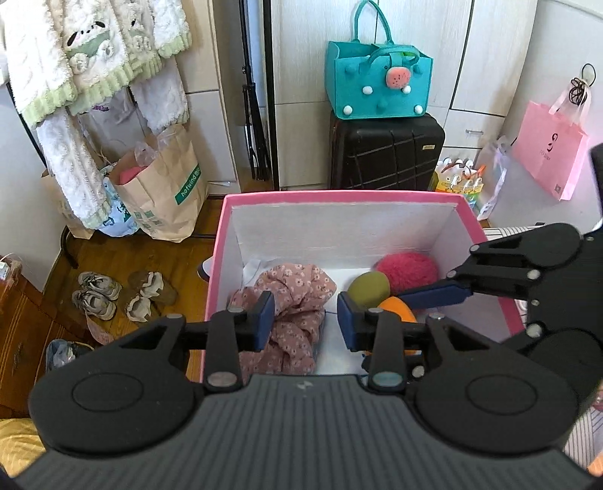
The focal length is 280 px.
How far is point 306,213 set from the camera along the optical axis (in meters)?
0.226

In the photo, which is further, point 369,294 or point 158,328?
point 369,294

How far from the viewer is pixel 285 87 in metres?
0.827

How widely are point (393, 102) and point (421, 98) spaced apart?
0.096 m

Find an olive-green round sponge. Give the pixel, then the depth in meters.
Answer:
(368, 288), 0.239 meters

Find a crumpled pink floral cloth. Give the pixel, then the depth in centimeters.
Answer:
[298,302], 22.9 centimeters

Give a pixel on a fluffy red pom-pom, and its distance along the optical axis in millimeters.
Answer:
[407, 270], 252 millimeters

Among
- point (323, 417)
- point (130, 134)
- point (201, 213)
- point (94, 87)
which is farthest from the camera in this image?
point (201, 213)

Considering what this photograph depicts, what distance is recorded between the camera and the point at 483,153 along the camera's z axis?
1067 mm

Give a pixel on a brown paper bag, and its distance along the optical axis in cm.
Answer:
(166,189), 81.5 cm

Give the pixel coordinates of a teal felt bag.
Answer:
[377,83]

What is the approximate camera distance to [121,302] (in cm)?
90.3

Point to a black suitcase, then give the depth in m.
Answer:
(388,155), 0.799 m

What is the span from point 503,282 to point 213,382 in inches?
6.21

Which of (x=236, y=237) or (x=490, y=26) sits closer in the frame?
(x=236, y=237)

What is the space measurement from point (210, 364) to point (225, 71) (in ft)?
3.517

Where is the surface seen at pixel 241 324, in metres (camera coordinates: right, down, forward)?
(-0.025, 0.037, 0.107)

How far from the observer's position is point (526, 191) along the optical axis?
0.889 m

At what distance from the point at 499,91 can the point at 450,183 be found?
48.1 centimetres

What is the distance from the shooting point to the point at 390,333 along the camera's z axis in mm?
87

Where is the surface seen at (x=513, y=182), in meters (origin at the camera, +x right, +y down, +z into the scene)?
(0.915, -0.216, 0.964)

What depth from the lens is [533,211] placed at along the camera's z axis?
0.864 metres

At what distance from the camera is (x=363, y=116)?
0.752m
